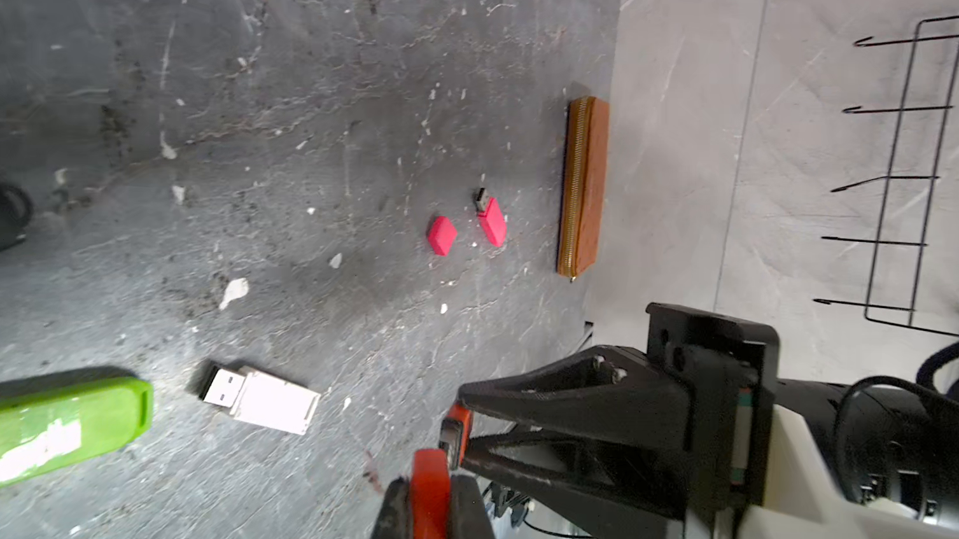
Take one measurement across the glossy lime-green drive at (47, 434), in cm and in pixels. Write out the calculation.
Physical size ≈ 2.0 cm
Edge pixels: (37, 393), (55, 468)
Apparent size = √((55 − 37)² + (468 − 393)²) = 77 px
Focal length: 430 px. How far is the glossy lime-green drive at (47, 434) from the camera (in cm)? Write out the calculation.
Distance from the camera = focal length × physical size ÷ apparent size = 430 × 2.0 ÷ 77 = 11.2 cm
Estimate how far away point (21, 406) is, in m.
0.106
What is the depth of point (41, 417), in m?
0.108
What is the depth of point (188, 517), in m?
0.156
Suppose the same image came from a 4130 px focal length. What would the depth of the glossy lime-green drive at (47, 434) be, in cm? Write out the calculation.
Distance from the camera = focal length × physical size ÷ apparent size = 4130 × 2.0 ÷ 77 = 107.3 cm
